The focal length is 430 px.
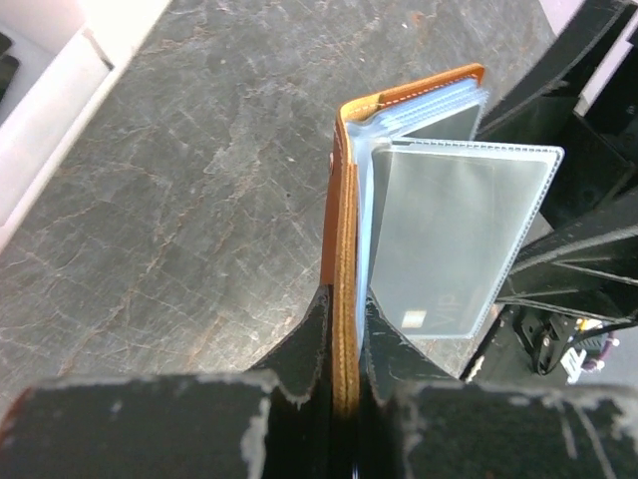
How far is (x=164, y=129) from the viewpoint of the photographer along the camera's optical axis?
0.843 ft

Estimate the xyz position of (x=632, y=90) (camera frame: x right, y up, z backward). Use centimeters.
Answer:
(14.3, 6.8, -18.5)

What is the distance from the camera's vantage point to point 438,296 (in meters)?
0.16

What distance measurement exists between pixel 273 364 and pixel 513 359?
374 mm

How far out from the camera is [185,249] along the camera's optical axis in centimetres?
25.2

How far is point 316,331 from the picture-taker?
0.10m

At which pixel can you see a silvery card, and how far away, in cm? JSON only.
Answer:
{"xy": [447, 235], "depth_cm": 13.6}

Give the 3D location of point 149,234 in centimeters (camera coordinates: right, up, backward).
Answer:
(-9.3, 0.3, -24.4)

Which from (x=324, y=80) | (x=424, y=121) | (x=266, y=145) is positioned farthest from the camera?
(x=324, y=80)

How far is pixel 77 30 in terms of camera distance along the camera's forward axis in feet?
0.66

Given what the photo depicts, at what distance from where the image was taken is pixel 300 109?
0.31m

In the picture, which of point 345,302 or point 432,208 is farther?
point 432,208

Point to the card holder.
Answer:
(337, 214)

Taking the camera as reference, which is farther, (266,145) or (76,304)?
(266,145)

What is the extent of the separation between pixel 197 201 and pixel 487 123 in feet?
0.55

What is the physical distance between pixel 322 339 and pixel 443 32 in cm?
40.9

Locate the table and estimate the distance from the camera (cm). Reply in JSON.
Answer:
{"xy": [172, 200], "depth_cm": 25.3}

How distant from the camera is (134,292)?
23.5 centimetres

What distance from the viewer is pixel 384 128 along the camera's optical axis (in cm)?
12.3

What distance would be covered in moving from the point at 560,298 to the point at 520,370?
25.6 centimetres
